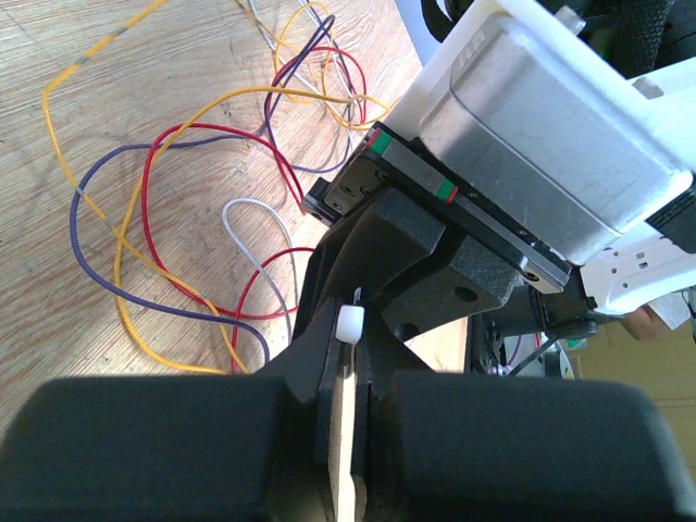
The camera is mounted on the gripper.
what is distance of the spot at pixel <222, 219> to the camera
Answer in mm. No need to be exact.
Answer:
In camera coordinates, the spot at pixel <222, 219> has a depth of 212 mm.
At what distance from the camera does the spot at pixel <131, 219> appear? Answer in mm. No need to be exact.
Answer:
The scene depth at the spot at pixel <131, 219> is 169 mm.
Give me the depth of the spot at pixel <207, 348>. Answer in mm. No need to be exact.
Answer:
Judging by eye, the spot at pixel <207, 348> is 186 mm from the camera.
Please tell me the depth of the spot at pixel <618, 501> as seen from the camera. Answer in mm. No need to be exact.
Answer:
The camera sees the spot at pixel <618, 501> at a depth of 28 mm.
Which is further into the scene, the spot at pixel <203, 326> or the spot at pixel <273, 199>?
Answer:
Comparing how far the spot at pixel <203, 326> and the spot at pixel <273, 199> are from the camera, the farther is the spot at pixel <273, 199>.
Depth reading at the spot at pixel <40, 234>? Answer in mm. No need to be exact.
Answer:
The distance from the camera to the spot at pixel <40, 234> is 140 mm.
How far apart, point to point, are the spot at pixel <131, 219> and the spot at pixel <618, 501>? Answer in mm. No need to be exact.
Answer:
The actual distance between the spot at pixel <131, 219> and the spot at pixel <618, 501> is close to 179 mm.
